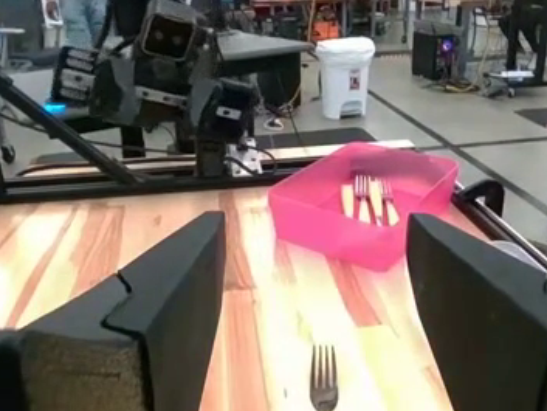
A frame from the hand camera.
Query: To aim straight at the dark fork seen at (323,385), how far up or down in the gripper's frame should the gripper travel?
Options: up: 29.4 centimeters | down: 29.4 centimeters
Result: down: 29.4 centimeters
Query: How far should the hand move laterally to line up with the dark fork seen at (323,385)?
Options: left: 3.6 centimeters | right: 3.6 centimeters
Result: right: 3.6 centimeters
Query: depth of the dark fork seen at (323,385)
Options: 21.9 centimeters | 88.6 centimeters | 44.0 centimeters | 10.9 centimeters
Result: 44.0 centimeters
